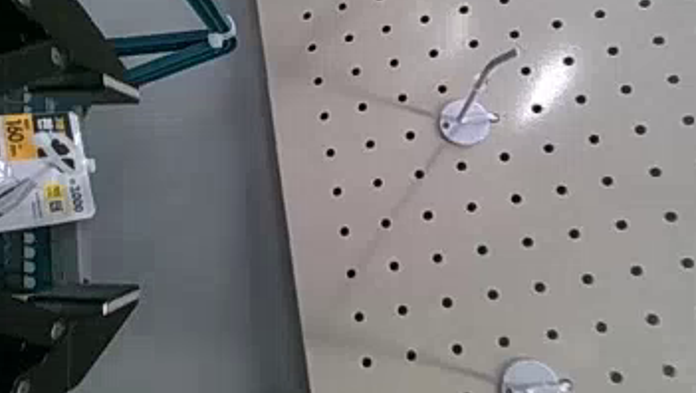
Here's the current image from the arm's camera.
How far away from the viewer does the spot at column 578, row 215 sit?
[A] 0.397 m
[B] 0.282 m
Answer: [B] 0.282 m
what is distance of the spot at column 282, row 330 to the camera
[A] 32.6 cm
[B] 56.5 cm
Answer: [A] 32.6 cm
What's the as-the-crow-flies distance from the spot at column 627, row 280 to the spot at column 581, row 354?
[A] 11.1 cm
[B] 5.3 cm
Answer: [B] 5.3 cm
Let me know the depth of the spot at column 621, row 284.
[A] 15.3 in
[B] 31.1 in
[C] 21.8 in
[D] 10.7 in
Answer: [D] 10.7 in
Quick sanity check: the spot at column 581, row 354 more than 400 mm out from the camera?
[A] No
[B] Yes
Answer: [A] No
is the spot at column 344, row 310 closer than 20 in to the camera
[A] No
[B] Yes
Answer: [B] Yes
